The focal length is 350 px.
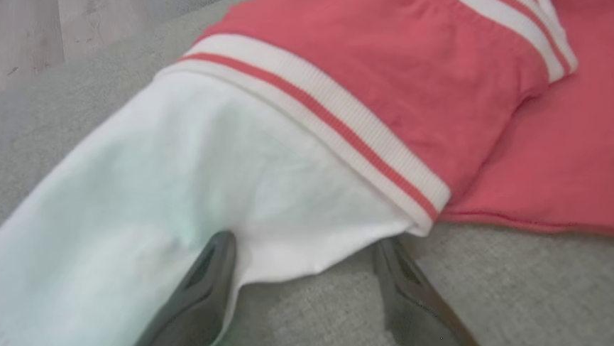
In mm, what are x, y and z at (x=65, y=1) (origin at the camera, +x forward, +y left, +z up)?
(1192, 814, 578)

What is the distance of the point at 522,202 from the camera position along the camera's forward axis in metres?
0.09

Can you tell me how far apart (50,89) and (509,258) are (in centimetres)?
22.1

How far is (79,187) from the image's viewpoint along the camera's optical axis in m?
0.10

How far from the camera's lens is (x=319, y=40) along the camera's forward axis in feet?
0.36

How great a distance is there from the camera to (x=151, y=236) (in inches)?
3.82

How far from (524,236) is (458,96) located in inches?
1.74

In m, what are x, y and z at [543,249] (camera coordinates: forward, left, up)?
(0.088, -0.062, -0.020)

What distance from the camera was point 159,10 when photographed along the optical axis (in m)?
0.47

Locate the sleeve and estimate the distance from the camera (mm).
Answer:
(145, 175), 98 mm

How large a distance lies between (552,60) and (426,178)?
66 millimetres

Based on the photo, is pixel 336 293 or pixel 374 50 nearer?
pixel 336 293

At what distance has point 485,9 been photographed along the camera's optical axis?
0.396 ft

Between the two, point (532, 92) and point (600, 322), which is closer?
point (600, 322)

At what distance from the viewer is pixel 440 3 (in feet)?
0.41

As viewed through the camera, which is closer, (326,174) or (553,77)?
(326,174)

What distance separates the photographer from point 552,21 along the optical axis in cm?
12.2

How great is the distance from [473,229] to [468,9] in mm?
77
